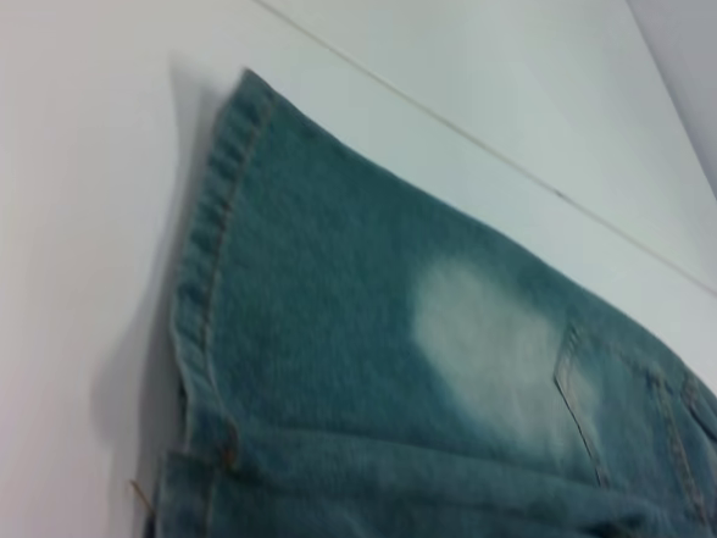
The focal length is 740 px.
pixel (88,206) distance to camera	24.7 cm
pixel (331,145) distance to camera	36.2 cm
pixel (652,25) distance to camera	112.4 cm
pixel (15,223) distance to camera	22.5 cm
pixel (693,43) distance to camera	108.2 cm
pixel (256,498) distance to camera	23.1 cm
